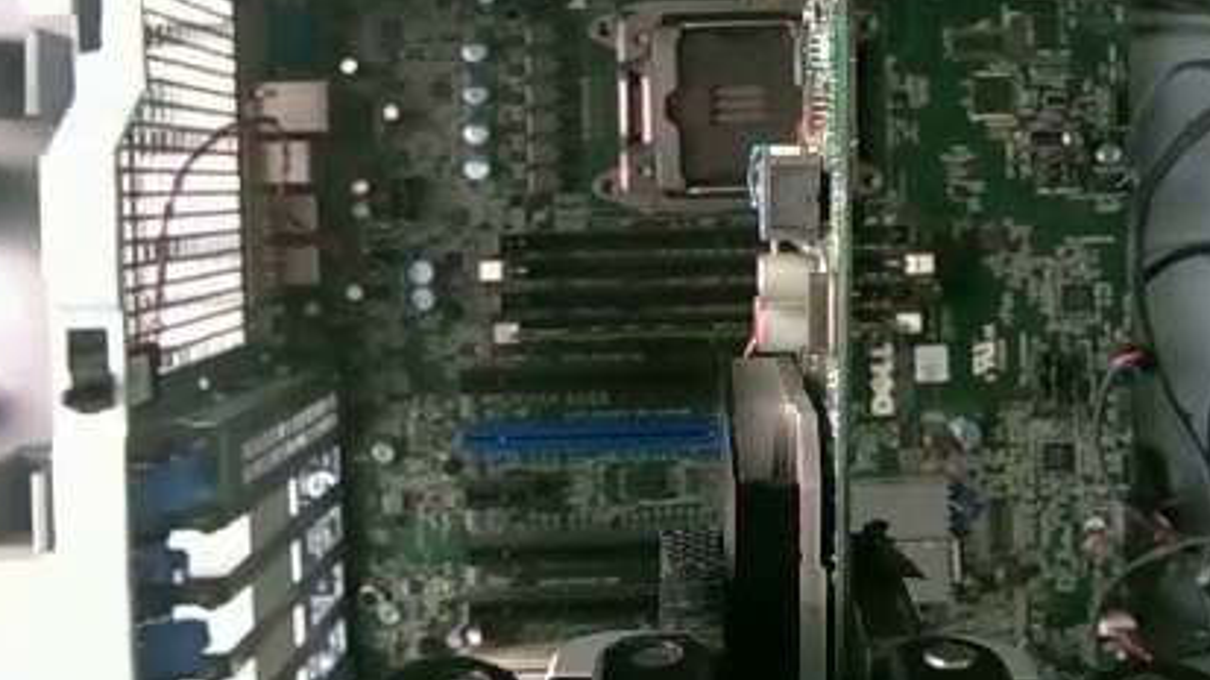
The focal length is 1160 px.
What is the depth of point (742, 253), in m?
0.411
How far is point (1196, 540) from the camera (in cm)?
39.3
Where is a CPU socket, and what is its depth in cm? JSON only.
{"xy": [710, 92], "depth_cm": 41.1}
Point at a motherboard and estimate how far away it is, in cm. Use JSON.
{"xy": [520, 247], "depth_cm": 40.6}
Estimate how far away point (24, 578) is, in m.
0.427
